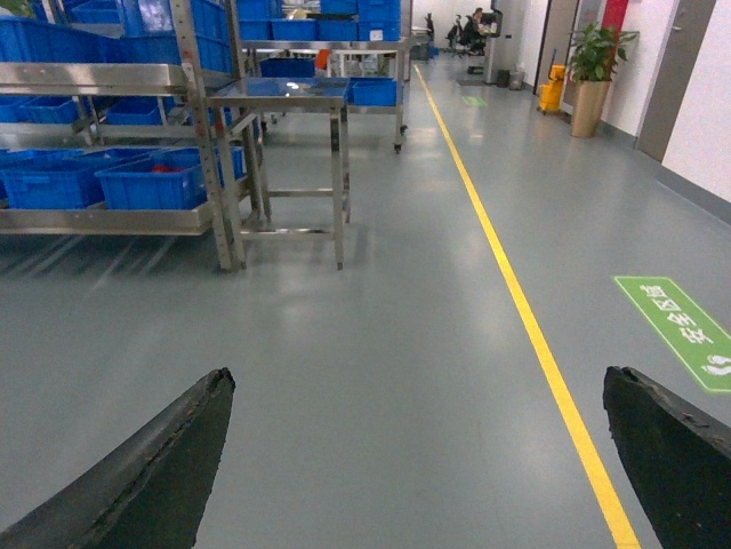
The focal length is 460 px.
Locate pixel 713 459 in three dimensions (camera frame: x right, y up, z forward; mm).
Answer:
(54, -28, 74)

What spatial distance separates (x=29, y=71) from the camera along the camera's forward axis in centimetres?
160.5

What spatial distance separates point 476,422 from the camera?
1.386 meters

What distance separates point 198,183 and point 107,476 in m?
2.117

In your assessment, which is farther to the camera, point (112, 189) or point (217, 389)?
point (112, 189)

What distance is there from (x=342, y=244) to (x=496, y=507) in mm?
1314

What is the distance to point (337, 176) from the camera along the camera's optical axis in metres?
1.935

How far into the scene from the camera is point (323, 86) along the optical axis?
2060 mm

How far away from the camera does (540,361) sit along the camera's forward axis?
64.11 inches

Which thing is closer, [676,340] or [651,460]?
[651,460]

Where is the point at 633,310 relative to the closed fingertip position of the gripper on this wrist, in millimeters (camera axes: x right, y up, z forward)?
(1074, -84, 1823)

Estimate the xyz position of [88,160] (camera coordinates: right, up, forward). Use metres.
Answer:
(-1.400, 0.609, 2.239)

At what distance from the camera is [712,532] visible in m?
0.074

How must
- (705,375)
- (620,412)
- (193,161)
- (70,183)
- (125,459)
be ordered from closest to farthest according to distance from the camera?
(125,459) < (620,412) < (705,375) < (70,183) < (193,161)

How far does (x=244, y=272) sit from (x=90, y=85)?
3.101 feet

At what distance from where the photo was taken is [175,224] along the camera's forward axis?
6.216 ft

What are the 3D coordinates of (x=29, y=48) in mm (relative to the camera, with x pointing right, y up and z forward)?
(-1230, 842, 1635)

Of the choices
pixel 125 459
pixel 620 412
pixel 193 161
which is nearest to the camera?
pixel 125 459

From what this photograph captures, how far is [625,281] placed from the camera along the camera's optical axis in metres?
2.127

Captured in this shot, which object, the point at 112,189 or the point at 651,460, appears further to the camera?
the point at 112,189

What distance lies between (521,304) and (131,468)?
6.548 feet

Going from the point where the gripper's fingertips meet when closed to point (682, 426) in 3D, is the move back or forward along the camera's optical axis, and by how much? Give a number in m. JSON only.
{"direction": "back", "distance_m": 0.020}

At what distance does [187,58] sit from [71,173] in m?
0.682

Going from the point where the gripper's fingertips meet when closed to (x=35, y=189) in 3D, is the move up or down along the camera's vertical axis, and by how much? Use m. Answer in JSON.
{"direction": "up", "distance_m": 0.417}

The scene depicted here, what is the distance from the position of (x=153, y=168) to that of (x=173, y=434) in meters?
2.448

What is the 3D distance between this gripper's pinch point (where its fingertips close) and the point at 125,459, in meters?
0.057

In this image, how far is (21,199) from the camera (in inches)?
74.57
